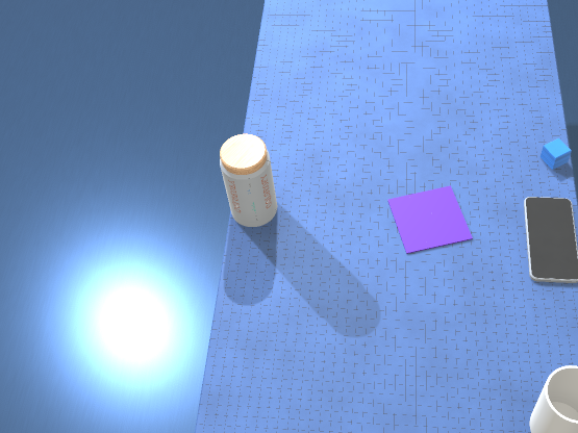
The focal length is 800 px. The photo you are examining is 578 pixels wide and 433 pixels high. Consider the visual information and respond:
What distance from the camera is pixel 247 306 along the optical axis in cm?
113.3

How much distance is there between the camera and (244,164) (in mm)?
1097

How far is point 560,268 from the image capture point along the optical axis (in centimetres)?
111.8

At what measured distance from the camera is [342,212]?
3.978ft

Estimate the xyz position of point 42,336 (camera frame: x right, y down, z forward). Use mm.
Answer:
(-650, 316, 2115)

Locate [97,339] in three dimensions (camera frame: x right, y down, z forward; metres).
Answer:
(-0.500, 0.322, 2.097)

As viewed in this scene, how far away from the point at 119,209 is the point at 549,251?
4.864 ft

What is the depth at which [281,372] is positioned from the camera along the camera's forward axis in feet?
3.517

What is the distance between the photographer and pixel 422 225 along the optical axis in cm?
118.4

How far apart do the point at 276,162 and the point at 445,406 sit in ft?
1.543

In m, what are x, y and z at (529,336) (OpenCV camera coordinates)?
(0.324, 0.162, 1.072)

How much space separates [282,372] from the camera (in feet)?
3.517

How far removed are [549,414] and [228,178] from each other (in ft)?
1.695

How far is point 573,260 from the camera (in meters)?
1.123

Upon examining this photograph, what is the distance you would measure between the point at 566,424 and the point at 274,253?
47.1 cm

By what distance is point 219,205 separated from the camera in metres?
2.315
